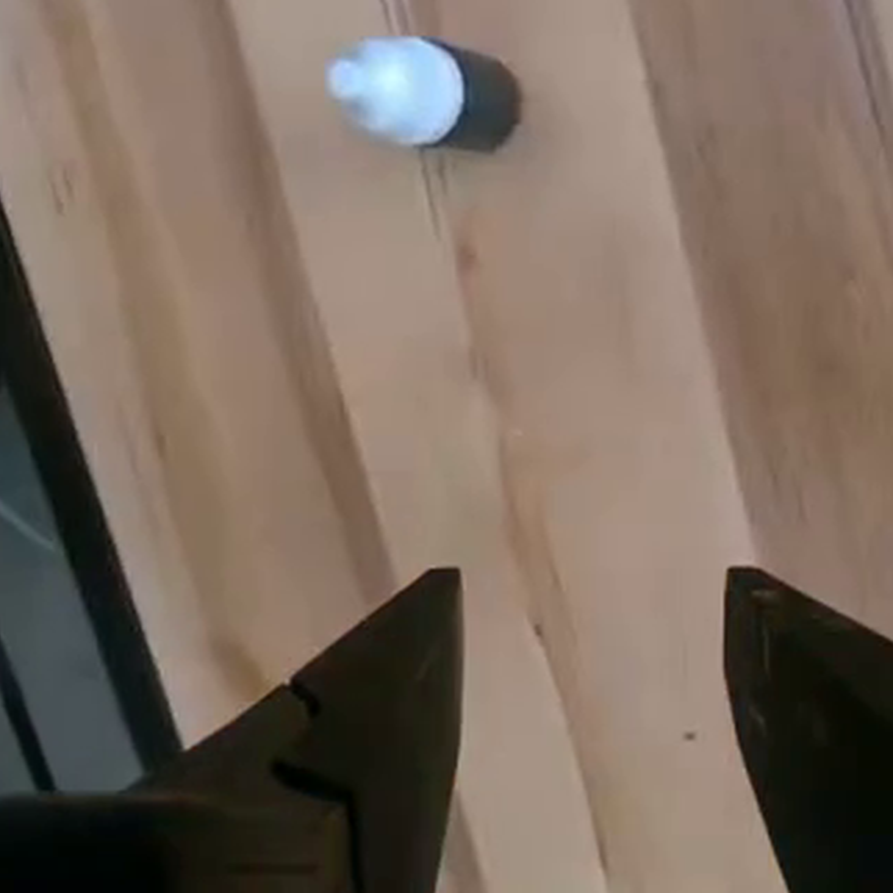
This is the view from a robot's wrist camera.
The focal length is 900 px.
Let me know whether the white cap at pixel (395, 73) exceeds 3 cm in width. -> No.
